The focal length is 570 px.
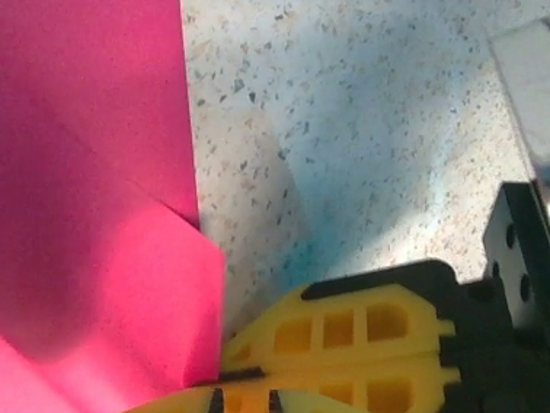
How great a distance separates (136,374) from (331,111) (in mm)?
86

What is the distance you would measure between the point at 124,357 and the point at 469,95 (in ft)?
0.55

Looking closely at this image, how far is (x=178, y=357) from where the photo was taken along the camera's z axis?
0.14 metres

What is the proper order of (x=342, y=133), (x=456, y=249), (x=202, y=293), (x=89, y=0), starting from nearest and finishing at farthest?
1. (x=89, y=0)
2. (x=202, y=293)
3. (x=342, y=133)
4. (x=456, y=249)

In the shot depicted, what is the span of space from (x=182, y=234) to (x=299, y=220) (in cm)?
4.5

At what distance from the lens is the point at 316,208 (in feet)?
0.55

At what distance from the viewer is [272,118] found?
14.1 cm

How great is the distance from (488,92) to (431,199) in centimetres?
5.2

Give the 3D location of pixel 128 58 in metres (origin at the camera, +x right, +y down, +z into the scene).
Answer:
(-0.027, -0.027, 0.104)

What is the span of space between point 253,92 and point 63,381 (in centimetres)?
7.6

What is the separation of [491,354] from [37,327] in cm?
9.2

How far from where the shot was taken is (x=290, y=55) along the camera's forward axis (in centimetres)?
13.8

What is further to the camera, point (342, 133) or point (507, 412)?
point (342, 133)

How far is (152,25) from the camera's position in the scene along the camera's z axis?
0.10 m

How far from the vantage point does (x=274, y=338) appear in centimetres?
14.5

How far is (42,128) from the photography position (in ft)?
0.31

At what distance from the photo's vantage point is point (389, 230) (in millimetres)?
209

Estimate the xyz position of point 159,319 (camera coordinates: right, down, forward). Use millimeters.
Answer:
(-27, 26, 128)

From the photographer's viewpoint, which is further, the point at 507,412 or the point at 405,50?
the point at 405,50

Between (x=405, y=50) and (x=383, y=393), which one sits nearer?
(x=383, y=393)

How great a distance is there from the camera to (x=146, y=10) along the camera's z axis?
0.10 metres

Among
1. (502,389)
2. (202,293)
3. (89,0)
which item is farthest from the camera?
(202,293)

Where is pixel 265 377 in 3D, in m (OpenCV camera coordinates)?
(-0.002, 0.041, 0.137)
